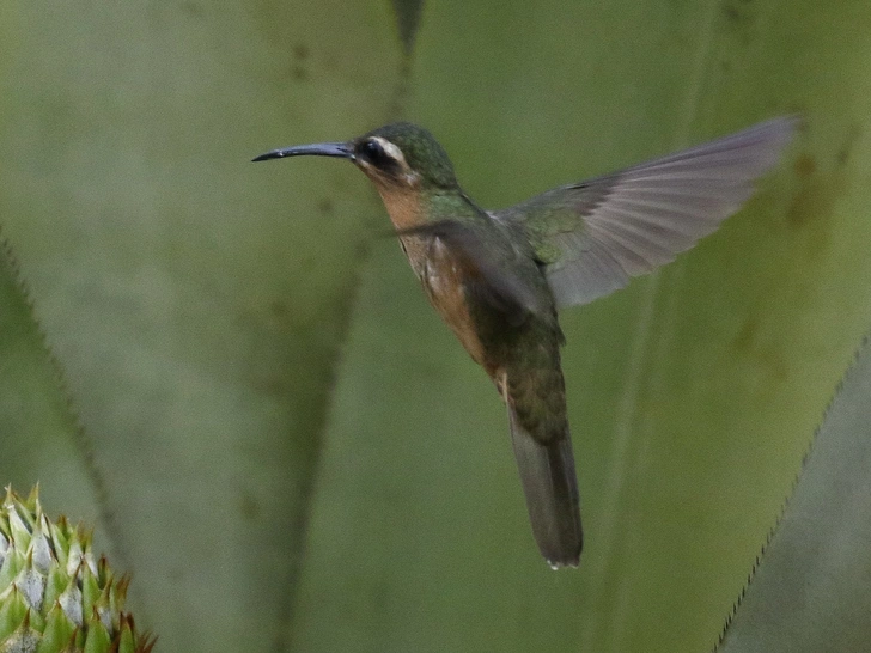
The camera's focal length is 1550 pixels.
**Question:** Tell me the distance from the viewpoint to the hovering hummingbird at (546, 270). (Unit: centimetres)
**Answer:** 40.1

